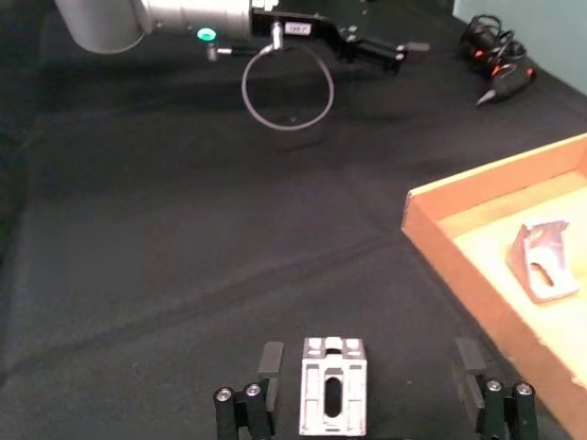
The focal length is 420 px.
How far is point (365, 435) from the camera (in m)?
0.217
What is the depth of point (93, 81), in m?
0.455
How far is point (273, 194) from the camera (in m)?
0.348
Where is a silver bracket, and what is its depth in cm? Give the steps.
Pixel: (333, 407)
Edge pixels: (332, 434), (334, 337)
Size in the image = sqrt((334 - 332)^2 + (434 - 337)^2) = 97 px
Physical size: about 5.1 cm
Distance = focal length * physical size / size in the image = 420 * 5.1 / 97 = 22.1 cm
